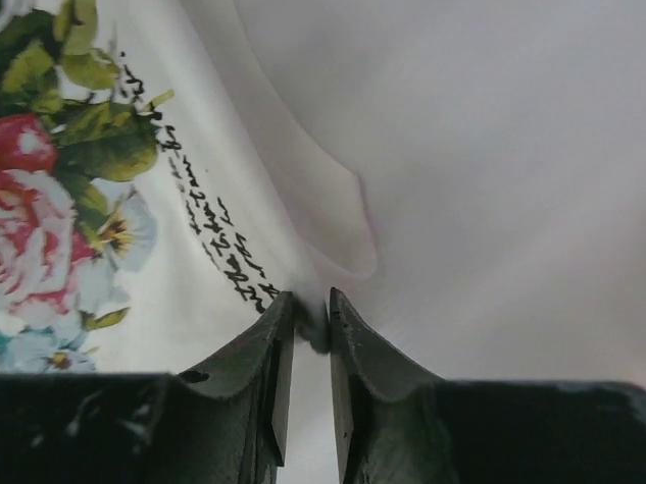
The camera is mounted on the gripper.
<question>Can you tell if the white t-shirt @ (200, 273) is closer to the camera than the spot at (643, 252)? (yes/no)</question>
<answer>yes</answer>
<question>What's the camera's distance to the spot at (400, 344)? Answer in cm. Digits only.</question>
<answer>20</answer>
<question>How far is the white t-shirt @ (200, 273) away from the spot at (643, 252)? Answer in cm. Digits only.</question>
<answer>21</answer>
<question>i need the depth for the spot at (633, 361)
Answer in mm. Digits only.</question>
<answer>199</answer>
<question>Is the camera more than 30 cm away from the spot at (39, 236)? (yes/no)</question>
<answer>no</answer>
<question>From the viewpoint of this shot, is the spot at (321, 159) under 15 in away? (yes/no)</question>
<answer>yes</answer>
